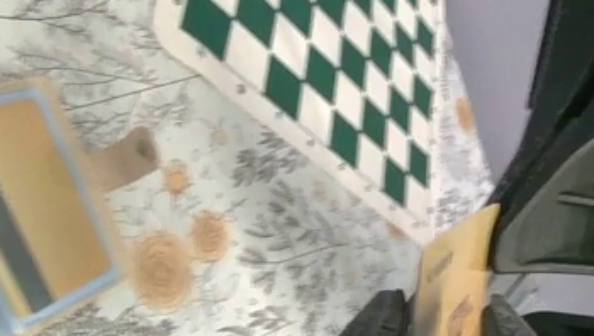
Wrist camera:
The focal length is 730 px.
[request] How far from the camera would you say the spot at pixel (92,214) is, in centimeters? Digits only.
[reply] 36.9
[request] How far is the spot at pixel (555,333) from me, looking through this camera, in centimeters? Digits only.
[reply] 49.8
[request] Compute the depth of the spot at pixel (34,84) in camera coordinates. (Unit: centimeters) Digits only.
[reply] 36.9
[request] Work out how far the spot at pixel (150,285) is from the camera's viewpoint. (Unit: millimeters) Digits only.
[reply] 394
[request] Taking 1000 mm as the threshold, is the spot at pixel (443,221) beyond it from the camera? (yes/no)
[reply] no
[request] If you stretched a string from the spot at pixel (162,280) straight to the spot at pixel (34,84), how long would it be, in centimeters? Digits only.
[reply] 11.4
